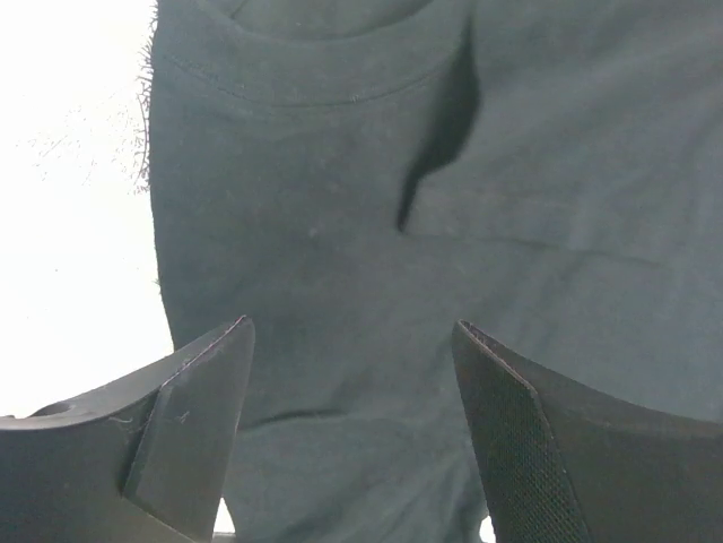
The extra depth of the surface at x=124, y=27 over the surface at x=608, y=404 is 5.8 cm.
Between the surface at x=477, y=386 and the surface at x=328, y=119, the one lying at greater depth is the surface at x=328, y=119.
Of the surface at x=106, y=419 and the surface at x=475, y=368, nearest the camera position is the surface at x=106, y=419.
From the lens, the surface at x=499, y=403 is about 9.7 cm away.
